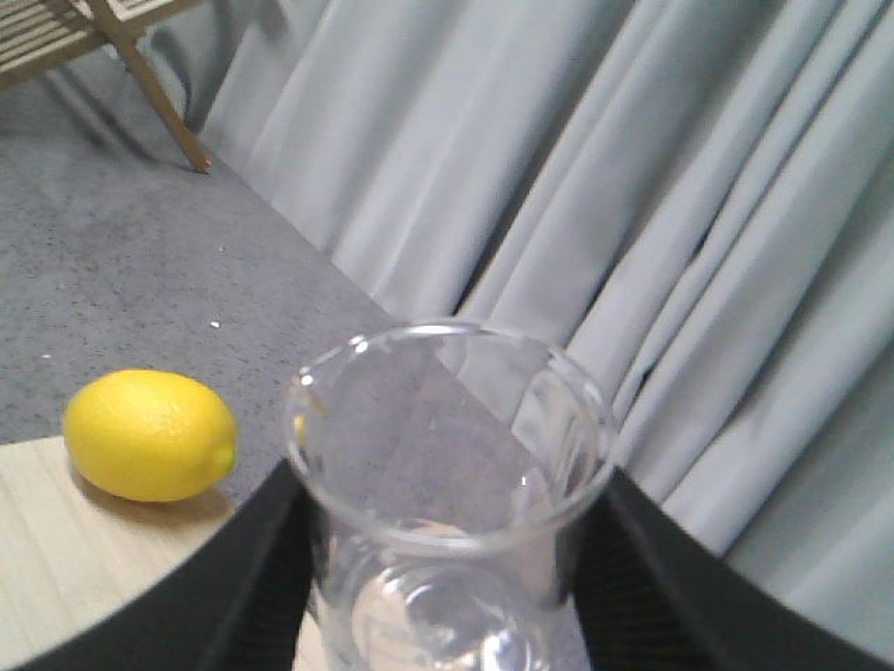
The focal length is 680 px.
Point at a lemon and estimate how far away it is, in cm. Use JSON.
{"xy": [150, 434], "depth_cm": 32.3}
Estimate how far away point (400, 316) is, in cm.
73.4
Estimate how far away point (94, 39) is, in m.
0.667
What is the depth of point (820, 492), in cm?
50.9
